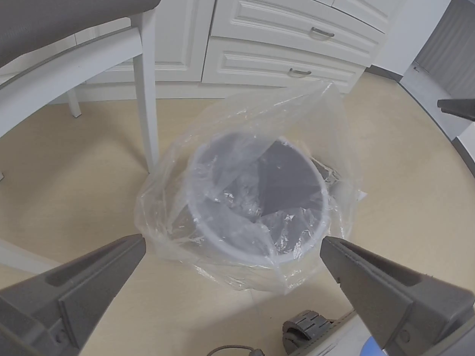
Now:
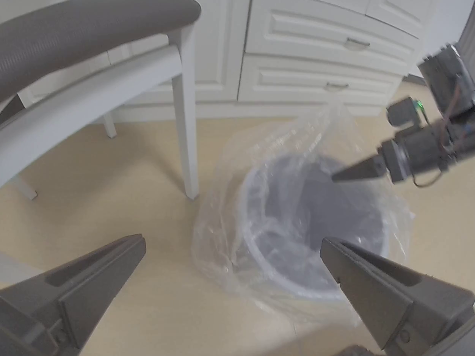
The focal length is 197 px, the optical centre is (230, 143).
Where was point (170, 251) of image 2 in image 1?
[134, 226]
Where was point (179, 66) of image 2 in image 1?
[140, 47]
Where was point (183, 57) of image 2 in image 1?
[144, 38]
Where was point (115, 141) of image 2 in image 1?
[79, 120]
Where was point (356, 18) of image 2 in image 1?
[322, 9]
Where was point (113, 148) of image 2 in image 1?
[78, 128]
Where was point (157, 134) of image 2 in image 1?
[121, 113]
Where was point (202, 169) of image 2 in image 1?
[165, 148]
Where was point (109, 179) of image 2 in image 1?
[74, 158]
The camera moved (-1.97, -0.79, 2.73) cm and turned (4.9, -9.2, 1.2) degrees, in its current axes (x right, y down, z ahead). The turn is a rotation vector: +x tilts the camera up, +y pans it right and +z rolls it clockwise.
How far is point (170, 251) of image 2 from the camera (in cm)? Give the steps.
Match in image 1: (134, 226)
Lens distortion: too large to triangulate
Depth by eye ≈ 39.7 cm
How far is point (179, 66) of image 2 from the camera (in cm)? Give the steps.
Match in image 1: (140, 47)
Lens distortion: too large to triangulate
Depth by eye ≈ 24.3 cm
